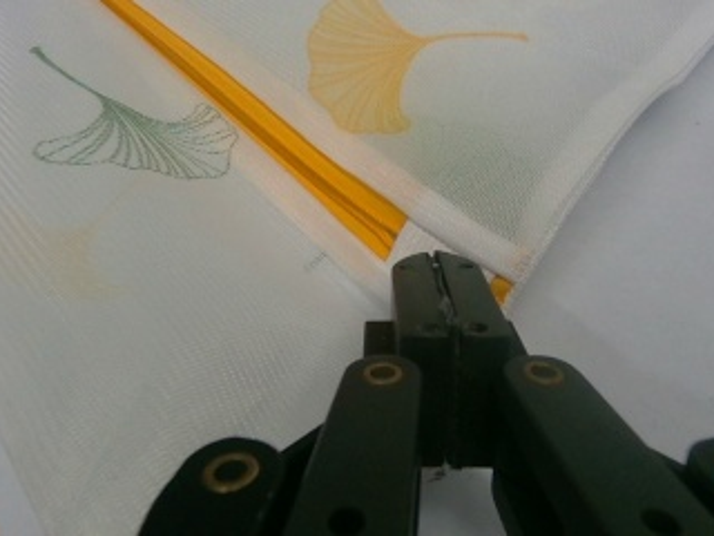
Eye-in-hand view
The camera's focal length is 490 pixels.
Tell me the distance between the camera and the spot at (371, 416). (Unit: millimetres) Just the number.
60

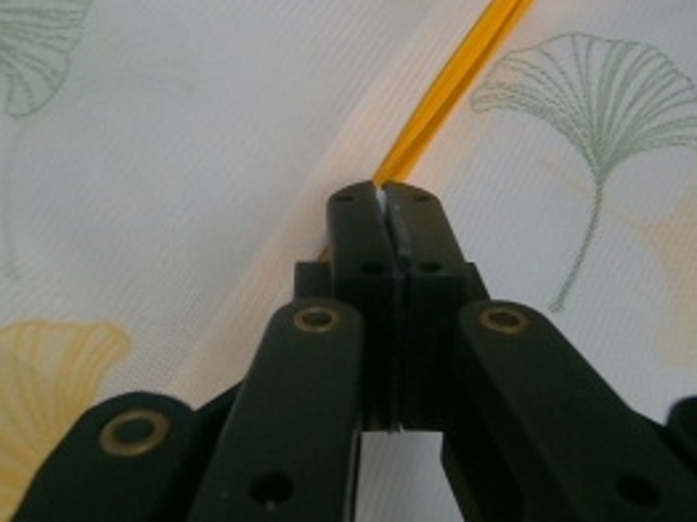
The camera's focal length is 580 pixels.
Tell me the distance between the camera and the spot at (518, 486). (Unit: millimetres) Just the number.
58

